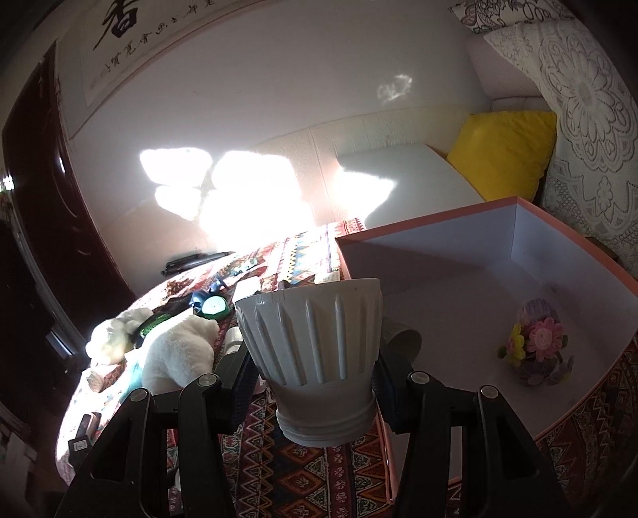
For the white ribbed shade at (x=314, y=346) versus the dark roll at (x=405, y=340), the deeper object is the dark roll.
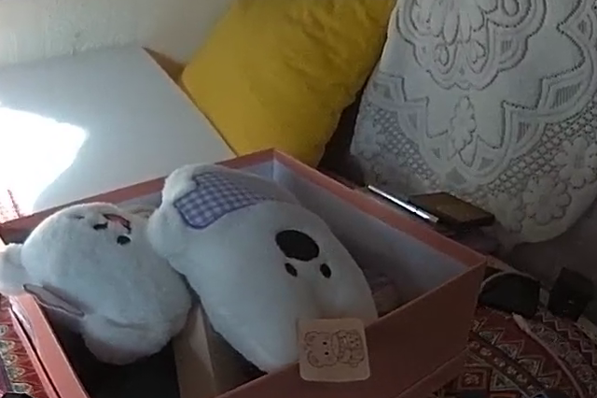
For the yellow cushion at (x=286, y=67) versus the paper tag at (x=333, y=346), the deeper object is the yellow cushion.
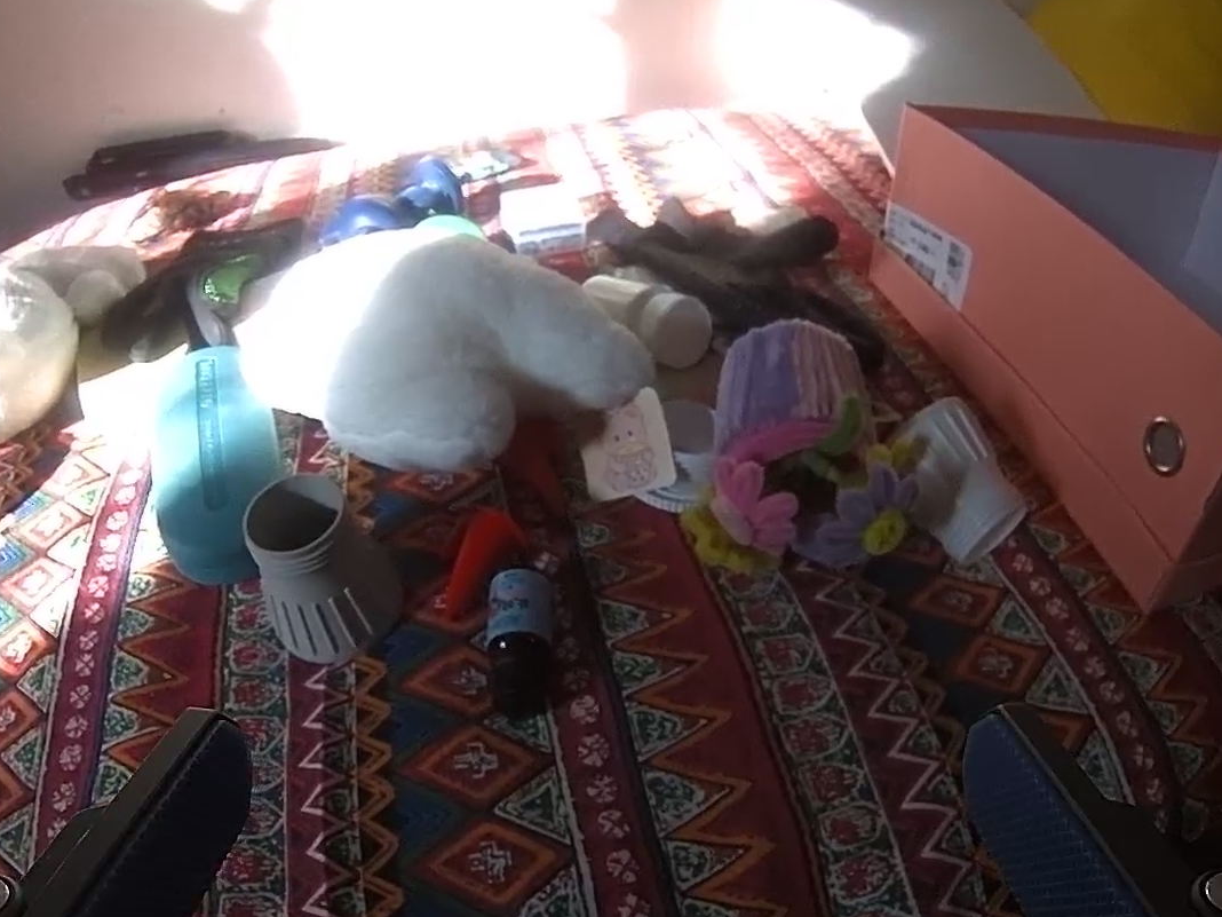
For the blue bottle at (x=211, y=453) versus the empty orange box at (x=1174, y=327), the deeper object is the blue bottle.
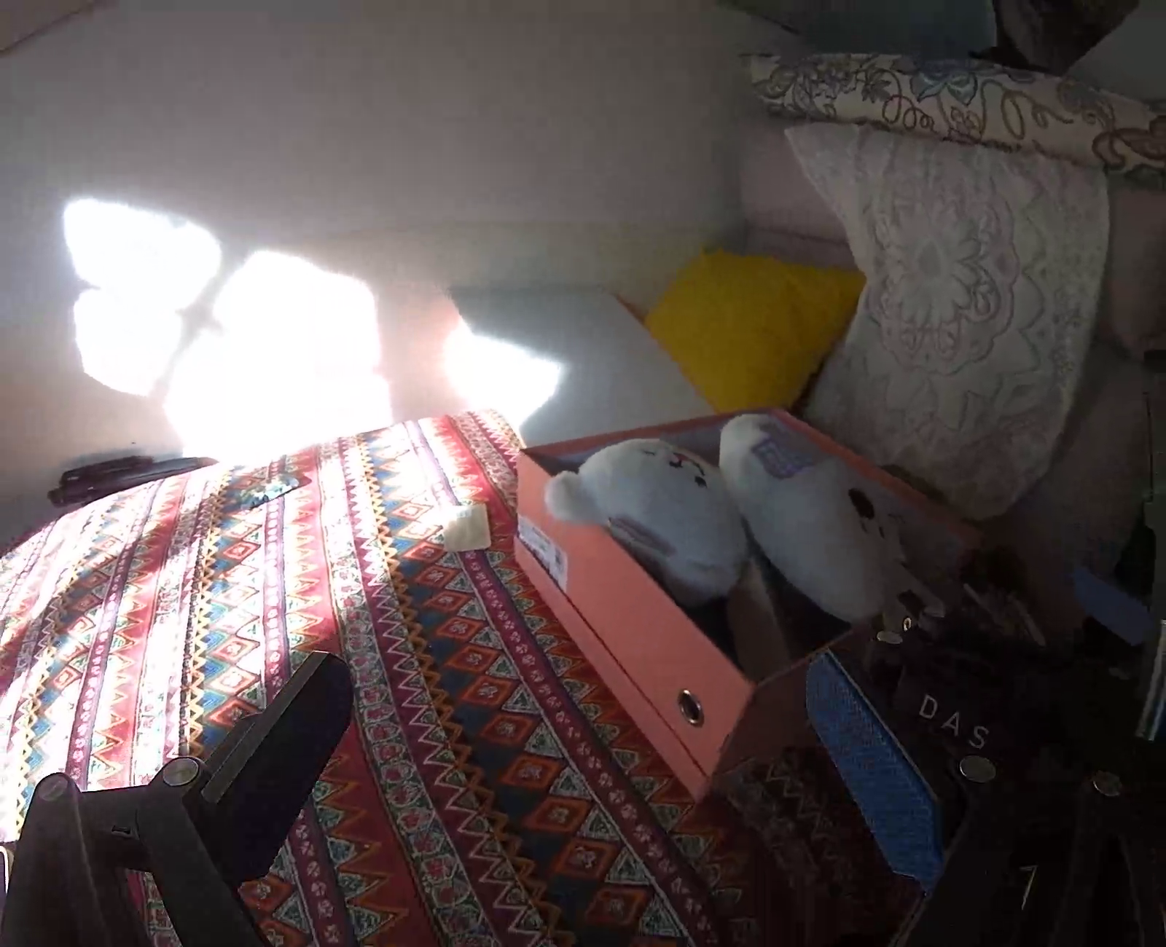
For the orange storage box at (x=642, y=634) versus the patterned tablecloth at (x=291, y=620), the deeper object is the patterned tablecloth.
